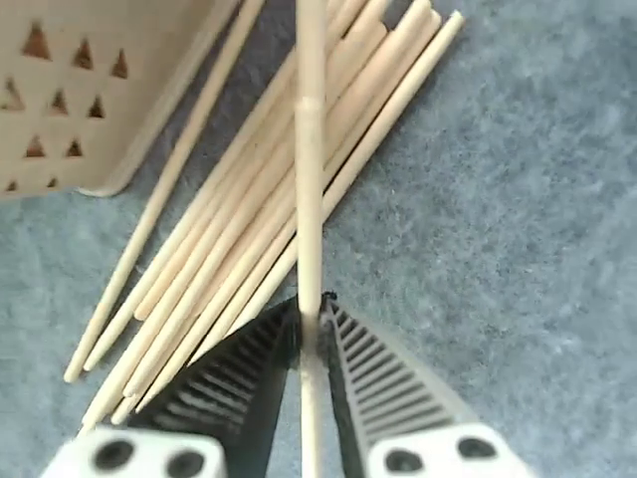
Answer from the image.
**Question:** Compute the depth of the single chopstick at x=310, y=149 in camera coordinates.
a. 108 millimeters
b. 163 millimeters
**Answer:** a

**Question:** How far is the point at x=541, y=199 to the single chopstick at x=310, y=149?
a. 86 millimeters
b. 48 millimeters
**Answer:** a

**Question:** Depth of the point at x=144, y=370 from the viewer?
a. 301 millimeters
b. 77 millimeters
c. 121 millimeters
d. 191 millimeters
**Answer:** d

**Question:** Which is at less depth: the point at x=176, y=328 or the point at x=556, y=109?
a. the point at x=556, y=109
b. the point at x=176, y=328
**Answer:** a

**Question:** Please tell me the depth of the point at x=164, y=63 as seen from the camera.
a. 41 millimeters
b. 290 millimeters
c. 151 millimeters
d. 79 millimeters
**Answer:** c

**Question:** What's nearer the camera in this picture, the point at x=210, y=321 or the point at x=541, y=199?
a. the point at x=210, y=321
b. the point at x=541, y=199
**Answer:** b

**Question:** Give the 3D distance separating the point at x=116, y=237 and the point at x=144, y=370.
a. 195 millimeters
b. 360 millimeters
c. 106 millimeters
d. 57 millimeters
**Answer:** d

